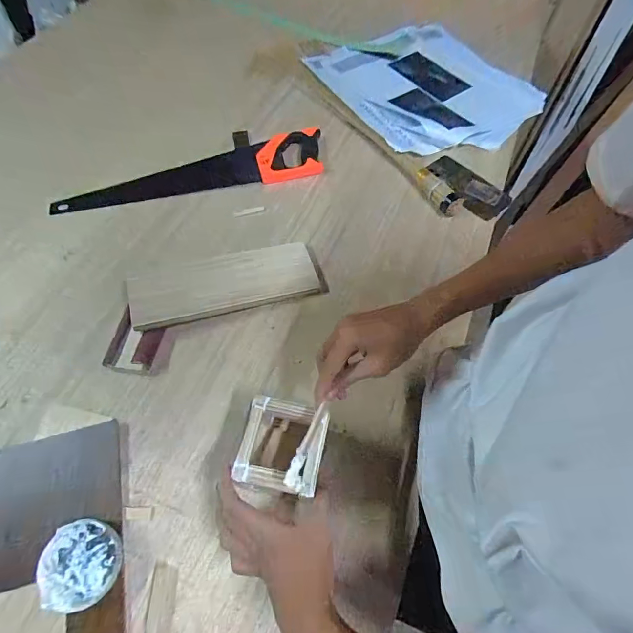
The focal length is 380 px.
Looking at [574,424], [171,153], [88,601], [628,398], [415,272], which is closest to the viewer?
[628,398]

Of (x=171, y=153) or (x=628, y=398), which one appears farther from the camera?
(x=171, y=153)

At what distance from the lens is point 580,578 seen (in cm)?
23.1

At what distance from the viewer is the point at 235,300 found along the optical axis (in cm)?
58.8

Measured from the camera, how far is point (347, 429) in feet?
1.72

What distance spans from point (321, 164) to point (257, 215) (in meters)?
0.16

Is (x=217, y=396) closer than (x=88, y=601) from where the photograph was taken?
No

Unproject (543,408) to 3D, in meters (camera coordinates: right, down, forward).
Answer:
(0.163, 0.066, 0.273)

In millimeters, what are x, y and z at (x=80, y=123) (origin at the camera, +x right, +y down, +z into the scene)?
(-630, -515, 1018)

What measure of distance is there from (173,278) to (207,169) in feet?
0.88

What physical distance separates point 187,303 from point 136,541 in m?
0.31

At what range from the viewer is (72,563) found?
430mm

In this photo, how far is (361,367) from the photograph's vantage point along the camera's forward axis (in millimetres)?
412

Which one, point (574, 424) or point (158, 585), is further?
point (158, 585)

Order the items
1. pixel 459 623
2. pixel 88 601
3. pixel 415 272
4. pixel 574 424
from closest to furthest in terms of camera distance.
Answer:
1. pixel 574 424
2. pixel 459 623
3. pixel 88 601
4. pixel 415 272

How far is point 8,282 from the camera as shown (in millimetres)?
602

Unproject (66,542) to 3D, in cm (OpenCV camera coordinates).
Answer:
(-28.9, 26.1, 44.1)

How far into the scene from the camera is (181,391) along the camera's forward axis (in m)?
0.54

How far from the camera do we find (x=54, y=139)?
1.08m

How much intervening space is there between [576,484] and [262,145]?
0.76 metres

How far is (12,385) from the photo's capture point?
53.9 centimetres

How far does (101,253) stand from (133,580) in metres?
0.48

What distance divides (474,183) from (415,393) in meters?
0.46
